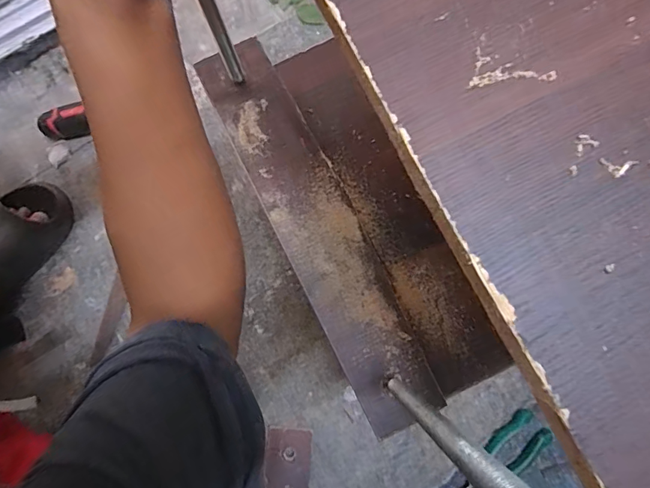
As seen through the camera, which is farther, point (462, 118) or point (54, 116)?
point (54, 116)

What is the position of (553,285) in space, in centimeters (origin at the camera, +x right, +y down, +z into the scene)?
(7.8, 1.4, 14.9)

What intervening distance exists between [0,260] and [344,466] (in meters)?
0.621

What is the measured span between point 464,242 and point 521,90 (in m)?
0.060

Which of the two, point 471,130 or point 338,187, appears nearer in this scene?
point 471,130

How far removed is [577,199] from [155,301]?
269 mm

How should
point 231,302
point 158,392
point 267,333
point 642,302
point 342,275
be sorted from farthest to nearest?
point 267,333, point 342,275, point 231,302, point 158,392, point 642,302

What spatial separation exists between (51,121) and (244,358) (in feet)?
1.690

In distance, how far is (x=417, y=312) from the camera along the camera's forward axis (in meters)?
0.440

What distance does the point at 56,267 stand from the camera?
0.729m

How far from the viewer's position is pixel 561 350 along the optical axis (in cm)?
14.6

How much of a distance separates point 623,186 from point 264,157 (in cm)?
31.6

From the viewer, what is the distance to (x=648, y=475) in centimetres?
13.9

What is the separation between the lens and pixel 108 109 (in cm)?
24.7

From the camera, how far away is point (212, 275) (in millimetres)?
306

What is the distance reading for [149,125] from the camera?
0.252 m

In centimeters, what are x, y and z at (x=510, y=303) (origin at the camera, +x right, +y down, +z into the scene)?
(6.4, 2.0, 14.9)

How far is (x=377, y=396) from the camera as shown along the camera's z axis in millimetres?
384

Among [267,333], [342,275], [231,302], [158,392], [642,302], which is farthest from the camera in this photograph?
[267,333]

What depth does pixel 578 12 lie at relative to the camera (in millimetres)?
163

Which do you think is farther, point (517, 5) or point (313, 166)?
point (313, 166)

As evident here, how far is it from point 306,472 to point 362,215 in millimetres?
424

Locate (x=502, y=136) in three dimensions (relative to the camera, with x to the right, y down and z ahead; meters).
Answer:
(0.064, -0.039, 0.157)
